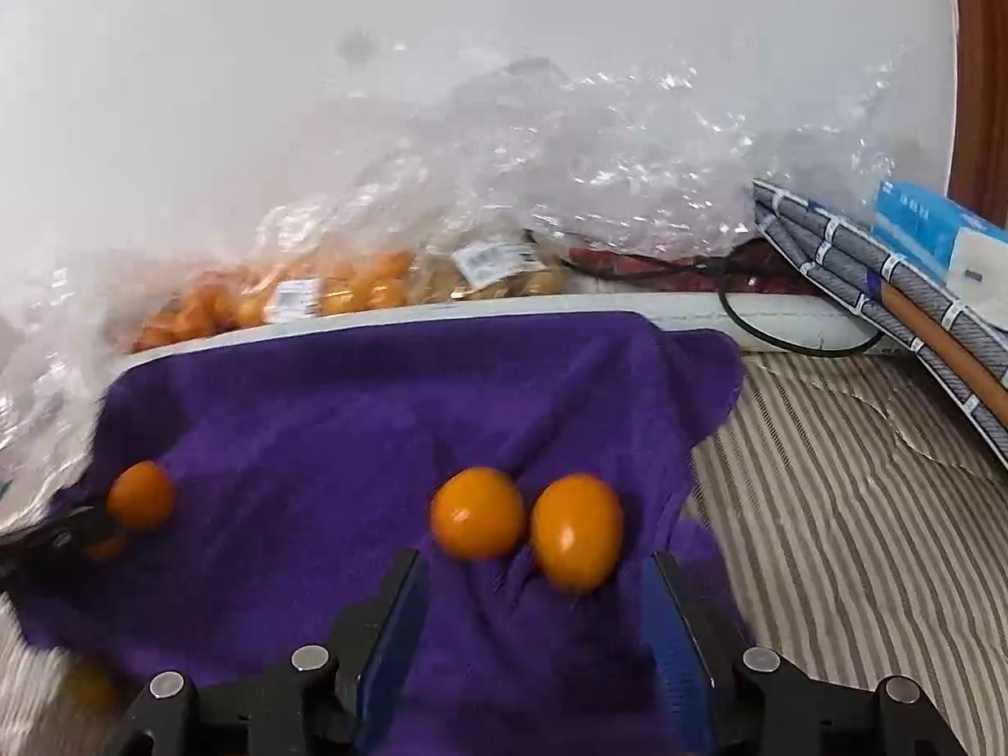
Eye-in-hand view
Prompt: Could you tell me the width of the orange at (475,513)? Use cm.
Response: Approximately 3.5 centimetres.

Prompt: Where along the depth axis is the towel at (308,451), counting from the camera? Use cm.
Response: Approximately 25.0 centimetres.

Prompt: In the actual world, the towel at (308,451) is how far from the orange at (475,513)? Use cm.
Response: Approximately 12.4 centimetres.

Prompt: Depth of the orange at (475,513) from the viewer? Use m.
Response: Approximately 0.177 metres.

